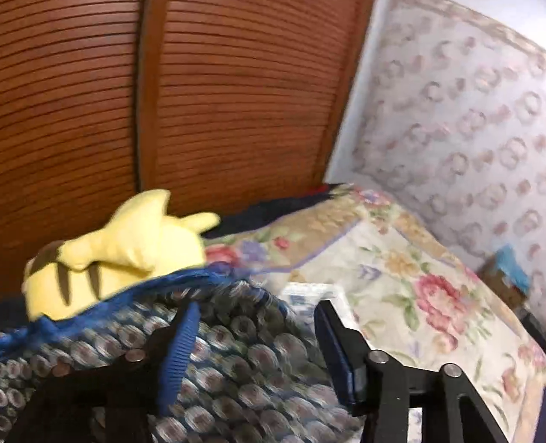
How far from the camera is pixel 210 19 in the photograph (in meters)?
0.441

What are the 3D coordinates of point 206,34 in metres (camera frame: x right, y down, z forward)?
(-0.139, -0.418, 0.463)

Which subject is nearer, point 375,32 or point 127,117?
point 127,117

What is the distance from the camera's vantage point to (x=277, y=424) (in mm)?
142

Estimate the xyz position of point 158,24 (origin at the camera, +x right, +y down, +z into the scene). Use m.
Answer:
(-0.216, -0.398, 0.378)

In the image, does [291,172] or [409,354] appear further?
[291,172]

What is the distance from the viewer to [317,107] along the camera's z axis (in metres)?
0.844

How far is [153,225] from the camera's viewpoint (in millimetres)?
409

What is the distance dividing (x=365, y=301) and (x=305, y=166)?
54.8 cm

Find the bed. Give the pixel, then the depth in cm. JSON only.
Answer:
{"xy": [413, 278], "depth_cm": 80.5}

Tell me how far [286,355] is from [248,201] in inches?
28.89

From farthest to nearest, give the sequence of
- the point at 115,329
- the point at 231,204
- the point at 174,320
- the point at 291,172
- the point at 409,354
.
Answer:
the point at 291,172, the point at 231,204, the point at 409,354, the point at 115,329, the point at 174,320

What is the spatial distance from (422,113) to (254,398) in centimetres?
181.6

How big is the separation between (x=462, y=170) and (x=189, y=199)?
1582mm

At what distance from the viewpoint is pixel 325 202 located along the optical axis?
98.8 cm

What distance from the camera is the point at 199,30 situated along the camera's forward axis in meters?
0.443

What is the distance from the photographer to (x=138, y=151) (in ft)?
1.745

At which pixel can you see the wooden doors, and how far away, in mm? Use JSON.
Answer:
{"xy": [135, 94], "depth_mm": 476}

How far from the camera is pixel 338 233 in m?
0.855
